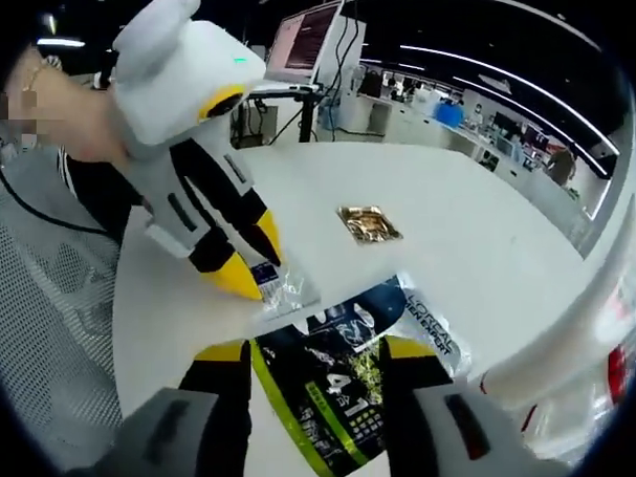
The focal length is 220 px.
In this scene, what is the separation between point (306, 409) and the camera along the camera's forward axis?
107 mm

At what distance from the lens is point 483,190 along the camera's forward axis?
47.5cm

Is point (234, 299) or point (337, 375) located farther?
point (234, 299)

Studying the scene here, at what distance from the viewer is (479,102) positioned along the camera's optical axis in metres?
3.172

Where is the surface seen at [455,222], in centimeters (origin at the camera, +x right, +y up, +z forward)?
(22.1, 2.6, 30.5)

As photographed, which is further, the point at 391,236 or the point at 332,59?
the point at 332,59

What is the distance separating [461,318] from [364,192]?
8.86 inches

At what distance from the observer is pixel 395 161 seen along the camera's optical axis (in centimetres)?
46.9

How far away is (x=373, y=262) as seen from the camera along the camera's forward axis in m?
0.216

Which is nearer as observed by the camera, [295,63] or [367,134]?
[295,63]

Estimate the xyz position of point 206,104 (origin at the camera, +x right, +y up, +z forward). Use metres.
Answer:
(-0.049, 0.060, 0.076)

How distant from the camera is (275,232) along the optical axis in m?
0.182

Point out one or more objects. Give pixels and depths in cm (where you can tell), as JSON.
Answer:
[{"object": "monitor", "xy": [311, 39]}, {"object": "dark blue label", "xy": [264, 273], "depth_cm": 18.9}, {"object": "gold foil sachet", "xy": [369, 224], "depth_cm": 26.3}]

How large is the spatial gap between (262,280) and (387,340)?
11.9cm

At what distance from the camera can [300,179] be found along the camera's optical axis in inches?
12.96

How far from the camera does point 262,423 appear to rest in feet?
0.320

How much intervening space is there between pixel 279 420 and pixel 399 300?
0.453 ft

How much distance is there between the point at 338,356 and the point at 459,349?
0.109 meters
